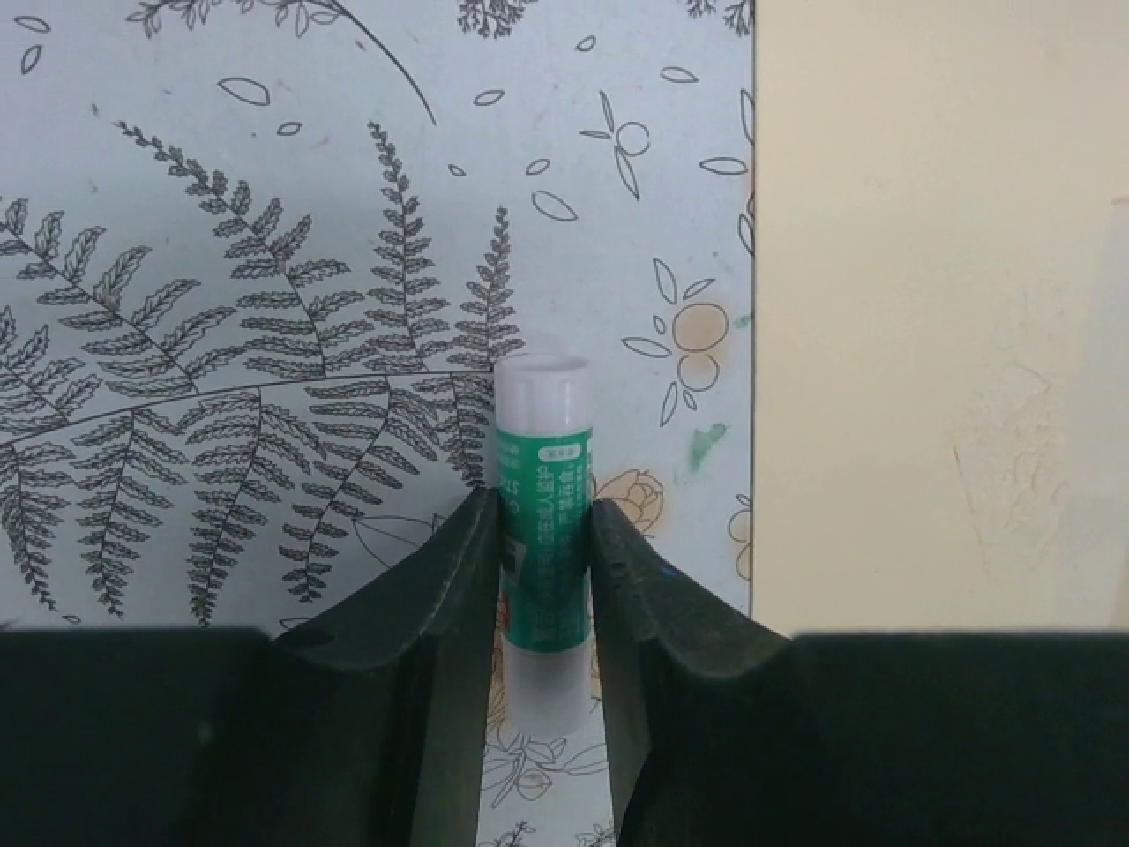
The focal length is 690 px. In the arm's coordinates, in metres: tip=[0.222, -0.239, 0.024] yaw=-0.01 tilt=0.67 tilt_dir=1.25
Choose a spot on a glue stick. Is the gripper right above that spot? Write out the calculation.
Glue stick: pixel (542, 406)
Going straight down, the gripper lands at: (544, 513)
Offset right in the image ≈ -0.003 m
Offset up in the image ≈ 0.026 m
Image right, in the arm's axes = (cos(yaw), sin(yaw)) = (cos(-0.01), sin(-0.01)) = (1.000, -0.010)
Image up, in the arm's axes = (-sin(yaw), cos(yaw)) = (0.010, 1.000)
Move = offset right × image right + offset up × image up = -0.003 × (1.000, -0.010) + 0.026 × (0.010, 1.000) = (-0.003, 0.026) m
Target = tip + move = (0.222, -0.239) + (-0.003, 0.026) = (0.219, -0.213) m
Distance to move = √((-0.003)² + 0.026²) = 0.026 m
Lined up (within 0.02 m)? 0.026 ≥ 0.02, so no
